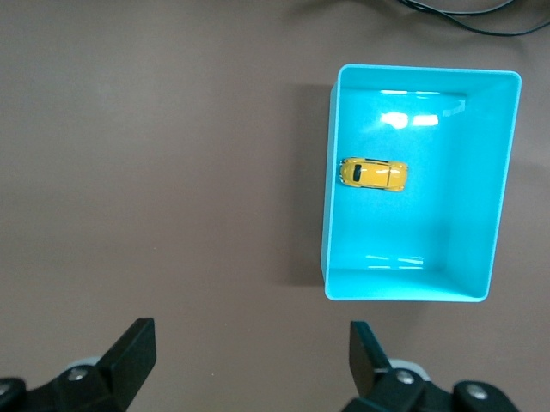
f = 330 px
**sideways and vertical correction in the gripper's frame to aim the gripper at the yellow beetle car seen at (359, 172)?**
right: 5.5 in; up: 2.9 in

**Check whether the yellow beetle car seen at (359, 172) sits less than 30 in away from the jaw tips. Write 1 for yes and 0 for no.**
1

